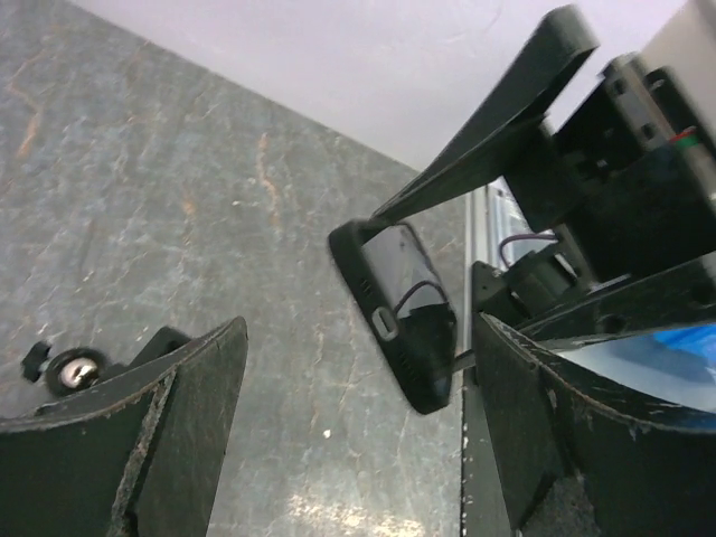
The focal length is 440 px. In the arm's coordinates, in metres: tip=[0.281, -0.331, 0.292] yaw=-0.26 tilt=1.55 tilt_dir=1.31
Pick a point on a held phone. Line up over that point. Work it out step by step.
Held phone: pixel (397, 319)
Where the gripper would land: (359, 324)
Offset right in the image ≈ 0.011 m
Offset up in the image ≈ -0.001 m
Image right, in the arm's axes = (cos(yaw), sin(yaw)) = (cos(-0.26), sin(-0.26)) = (0.966, -0.257)
Image up, in the arm's axes = (-sin(yaw), cos(yaw)) = (0.257, 0.966)
Move = offset right × image right + offset up × image up = 0.011 × (0.966, -0.257) + (-0.001) × (0.257, 0.966) = (0.010, -0.004) m
New position = tip + move = (0.281, -0.331) + (0.010, -0.004) = (0.291, -0.335) m
Distance to move = √(0.010² + (-0.004)²) = 0.011 m
Already lined up (within 0.02 m)? 0.011 < 0.02, so yes
